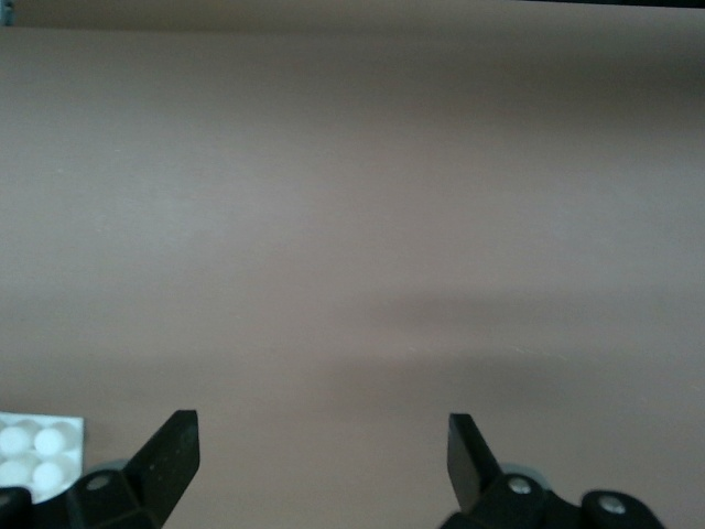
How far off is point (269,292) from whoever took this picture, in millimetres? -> In this image, the depth of point (269,292) is roughly 399 millimetres.
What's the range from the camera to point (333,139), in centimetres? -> Along the camera's viewing axis, point (333,139) is 39.6 centimetres out.
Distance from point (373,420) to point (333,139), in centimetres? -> A straight line from point (333,139) to point (373,420) would be 26.7 centimetres long.
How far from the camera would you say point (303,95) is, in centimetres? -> From the viewpoint of this photo, point (303,95) is 39.4 centimetres away.
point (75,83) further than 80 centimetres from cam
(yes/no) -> no
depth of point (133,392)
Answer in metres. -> The depth of point (133,392) is 0.401 metres.
